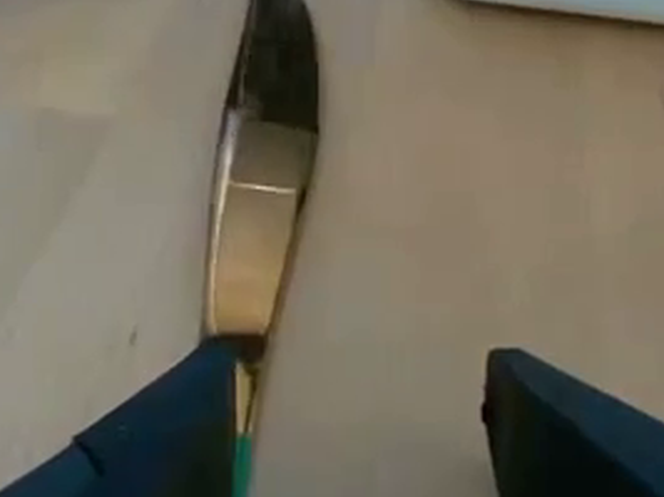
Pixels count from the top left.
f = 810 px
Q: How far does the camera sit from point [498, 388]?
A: Around 98 millimetres
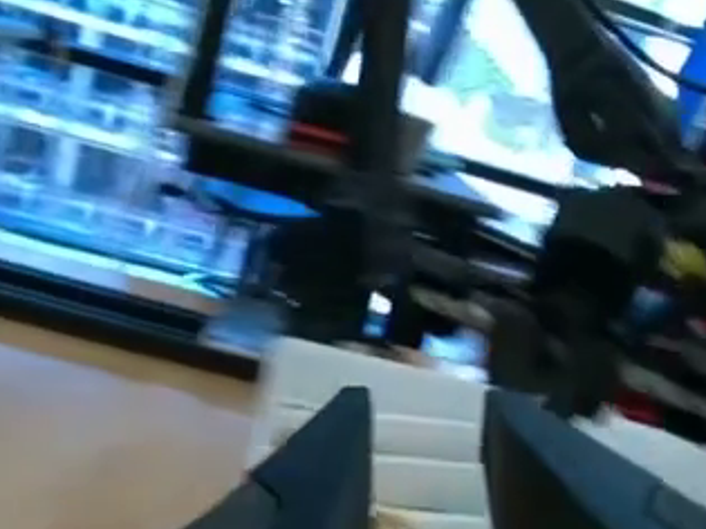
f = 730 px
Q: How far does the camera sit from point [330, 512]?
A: Around 65 millimetres
